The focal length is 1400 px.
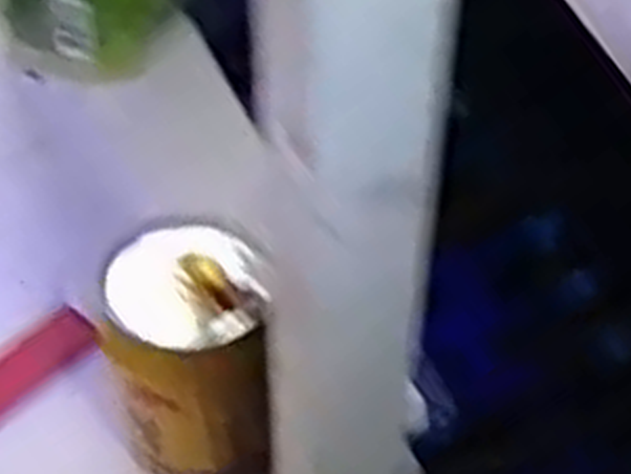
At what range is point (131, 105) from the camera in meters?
0.670

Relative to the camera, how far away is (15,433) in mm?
552

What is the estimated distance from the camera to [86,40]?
65.0 centimetres

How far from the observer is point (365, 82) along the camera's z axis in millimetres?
292

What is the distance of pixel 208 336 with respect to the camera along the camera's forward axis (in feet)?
1.543

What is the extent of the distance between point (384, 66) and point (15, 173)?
396 millimetres

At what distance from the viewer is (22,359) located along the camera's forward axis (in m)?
0.573

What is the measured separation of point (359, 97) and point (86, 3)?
36.4 centimetres

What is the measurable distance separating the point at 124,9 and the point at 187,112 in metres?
0.054

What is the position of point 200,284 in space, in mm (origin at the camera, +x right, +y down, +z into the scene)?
(-39, 16, 488)

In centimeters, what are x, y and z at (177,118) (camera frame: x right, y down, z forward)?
(-6.3, -5.4, 66.2)

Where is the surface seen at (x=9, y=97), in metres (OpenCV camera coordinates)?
(-0.139, -0.064, 0.672)

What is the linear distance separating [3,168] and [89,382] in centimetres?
13.7

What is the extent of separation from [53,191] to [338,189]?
14.27 inches

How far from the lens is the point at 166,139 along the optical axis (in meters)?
0.662

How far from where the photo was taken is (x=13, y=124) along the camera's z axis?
0.666 metres

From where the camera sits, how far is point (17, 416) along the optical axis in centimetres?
55.8
